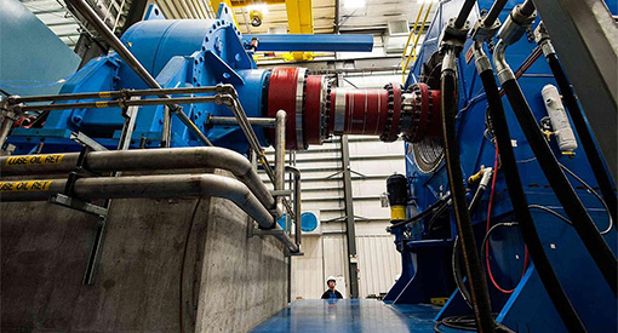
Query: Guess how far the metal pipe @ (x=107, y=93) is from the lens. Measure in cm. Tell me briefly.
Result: Looks like 223 cm.
